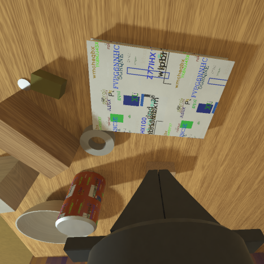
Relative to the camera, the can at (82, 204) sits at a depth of 0.319 m.
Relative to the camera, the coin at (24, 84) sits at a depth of 0.276 m.
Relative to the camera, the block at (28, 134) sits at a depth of 0.257 m.
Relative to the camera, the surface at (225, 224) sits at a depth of 0.524 m.
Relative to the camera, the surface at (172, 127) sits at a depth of 0.283 m.
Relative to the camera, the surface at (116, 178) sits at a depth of 0.403 m.
